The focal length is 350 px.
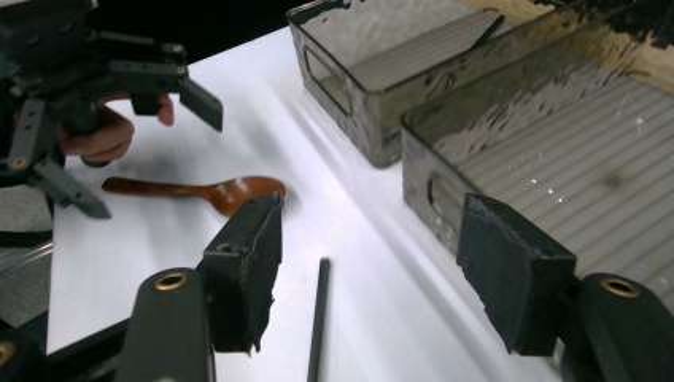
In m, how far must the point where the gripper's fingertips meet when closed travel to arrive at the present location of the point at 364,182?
0.17

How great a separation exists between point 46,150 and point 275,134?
0.17 metres

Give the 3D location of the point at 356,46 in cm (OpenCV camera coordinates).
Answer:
(2.2, -15.5, 37.1)

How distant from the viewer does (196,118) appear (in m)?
0.37

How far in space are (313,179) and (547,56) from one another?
0.629 feet

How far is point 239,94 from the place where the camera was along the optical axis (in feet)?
1.27

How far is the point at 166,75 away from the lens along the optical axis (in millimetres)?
241

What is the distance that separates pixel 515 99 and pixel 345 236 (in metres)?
0.16

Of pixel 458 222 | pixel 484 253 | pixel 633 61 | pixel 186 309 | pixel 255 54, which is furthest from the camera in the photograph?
pixel 255 54

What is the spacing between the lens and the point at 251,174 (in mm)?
304

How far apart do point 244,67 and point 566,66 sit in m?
0.34

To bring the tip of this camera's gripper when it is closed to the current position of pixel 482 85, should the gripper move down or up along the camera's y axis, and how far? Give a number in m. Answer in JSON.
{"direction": "up", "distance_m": 0.075}

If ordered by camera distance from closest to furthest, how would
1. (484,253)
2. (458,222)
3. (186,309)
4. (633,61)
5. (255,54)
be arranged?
(186,309), (484,253), (458,222), (633,61), (255,54)

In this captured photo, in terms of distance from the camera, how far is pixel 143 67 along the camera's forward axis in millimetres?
240

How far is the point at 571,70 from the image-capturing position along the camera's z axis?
26.3 cm

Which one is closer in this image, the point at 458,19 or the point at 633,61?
the point at 633,61

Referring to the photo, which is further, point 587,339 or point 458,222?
point 458,222

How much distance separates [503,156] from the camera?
27.0cm

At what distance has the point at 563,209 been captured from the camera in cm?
23.3

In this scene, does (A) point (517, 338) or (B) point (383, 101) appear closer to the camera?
(A) point (517, 338)

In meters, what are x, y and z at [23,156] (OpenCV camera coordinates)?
(-0.172, -0.019, 0.189)

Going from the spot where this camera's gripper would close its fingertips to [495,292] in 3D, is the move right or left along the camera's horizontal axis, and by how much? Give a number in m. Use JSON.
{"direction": "right", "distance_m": 0.029}

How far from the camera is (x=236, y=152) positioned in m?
0.33

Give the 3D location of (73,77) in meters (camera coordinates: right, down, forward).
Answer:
(-0.169, -0.073, 0.221)

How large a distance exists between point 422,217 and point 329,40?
8.46 inches

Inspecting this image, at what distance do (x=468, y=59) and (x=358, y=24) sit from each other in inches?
6.16

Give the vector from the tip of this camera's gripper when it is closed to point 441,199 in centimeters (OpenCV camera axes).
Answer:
(5.2, -0.1, 8.9)
